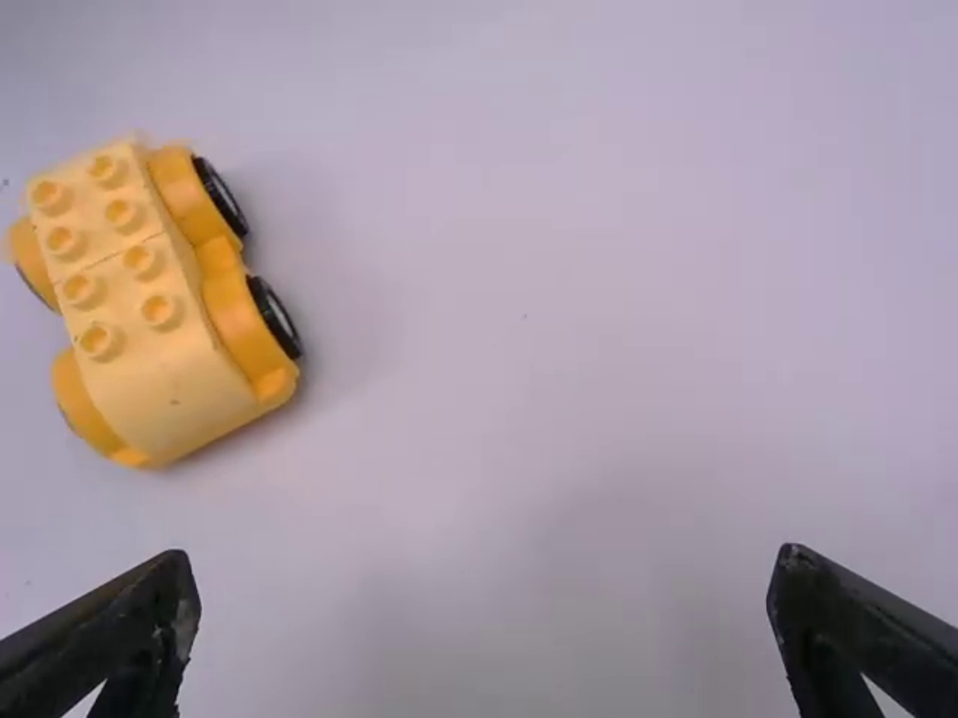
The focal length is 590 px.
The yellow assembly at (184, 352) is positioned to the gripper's left.
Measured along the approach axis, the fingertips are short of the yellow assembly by 2.4 in.
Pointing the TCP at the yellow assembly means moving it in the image up.
